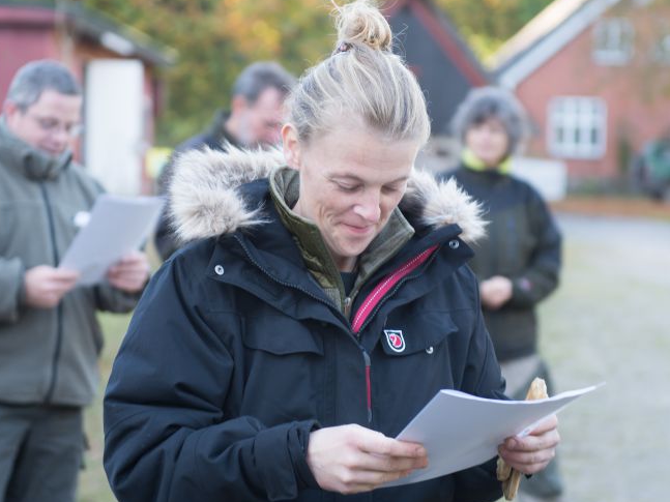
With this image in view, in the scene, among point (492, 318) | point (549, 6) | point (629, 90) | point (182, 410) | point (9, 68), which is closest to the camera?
point (182, 410)

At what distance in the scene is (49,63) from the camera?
480 cm

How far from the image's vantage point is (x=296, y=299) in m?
2.64

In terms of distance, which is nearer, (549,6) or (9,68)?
(9,68)

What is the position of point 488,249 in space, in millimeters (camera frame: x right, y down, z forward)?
(721, -5, 5925)

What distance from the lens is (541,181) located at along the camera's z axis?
40.5 metres

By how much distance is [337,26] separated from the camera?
2855 mm

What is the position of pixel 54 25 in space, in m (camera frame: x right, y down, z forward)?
(-4.22, -3.40, 19.12)

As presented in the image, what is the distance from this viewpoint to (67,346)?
4744 millimetres

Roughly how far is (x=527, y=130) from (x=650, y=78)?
35.4 m

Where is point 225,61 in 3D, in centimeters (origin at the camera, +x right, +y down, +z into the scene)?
(-245, -423, 2823)

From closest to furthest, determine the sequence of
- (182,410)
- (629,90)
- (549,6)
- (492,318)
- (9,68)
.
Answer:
(182,410) → (492,318) → (9,68) → (629,90) → (549,6)

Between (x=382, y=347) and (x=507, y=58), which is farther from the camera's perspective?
(x=507, y=58)

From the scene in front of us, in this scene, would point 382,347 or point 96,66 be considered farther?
point 96,66

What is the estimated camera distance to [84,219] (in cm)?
485

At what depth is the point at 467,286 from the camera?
2933mm

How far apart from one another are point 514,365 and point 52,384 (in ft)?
7.43

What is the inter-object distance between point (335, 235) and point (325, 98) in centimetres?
29

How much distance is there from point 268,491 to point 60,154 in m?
2.70

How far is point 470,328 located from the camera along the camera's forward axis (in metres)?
2.89

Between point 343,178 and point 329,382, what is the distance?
0.43 meters

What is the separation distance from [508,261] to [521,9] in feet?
176

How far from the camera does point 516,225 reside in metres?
5.98
